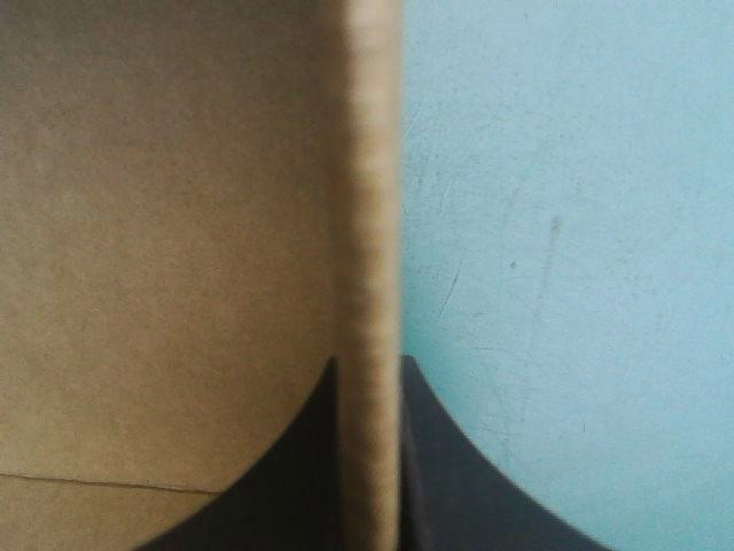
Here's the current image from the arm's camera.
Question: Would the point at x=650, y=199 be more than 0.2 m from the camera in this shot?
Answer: Yes

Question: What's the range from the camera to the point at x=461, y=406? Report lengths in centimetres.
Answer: 34.7 cm

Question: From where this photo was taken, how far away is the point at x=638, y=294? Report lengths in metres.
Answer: 0.349 m

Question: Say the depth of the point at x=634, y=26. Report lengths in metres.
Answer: 0.376 m

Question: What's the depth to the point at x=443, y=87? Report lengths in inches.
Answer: 15.0 in

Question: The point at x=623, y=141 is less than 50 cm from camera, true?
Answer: Yes

